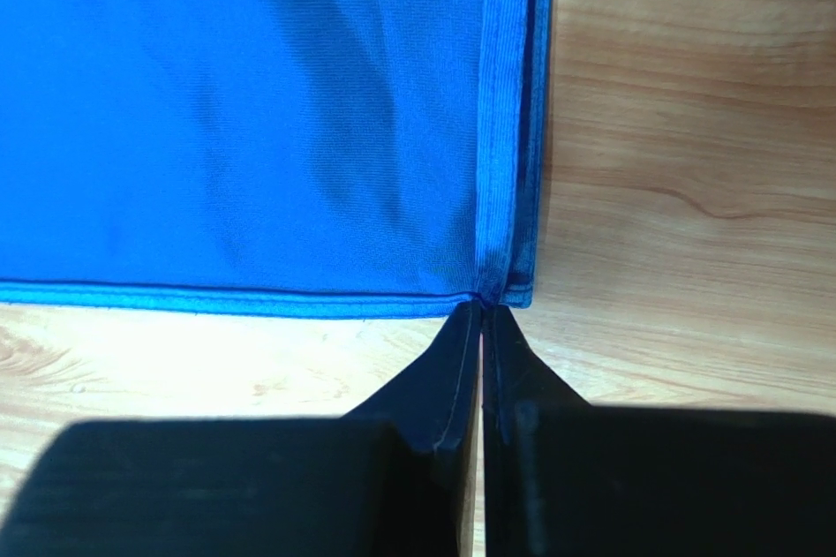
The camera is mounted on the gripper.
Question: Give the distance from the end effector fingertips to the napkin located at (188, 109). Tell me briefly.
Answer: My estimate: 3.5 in.

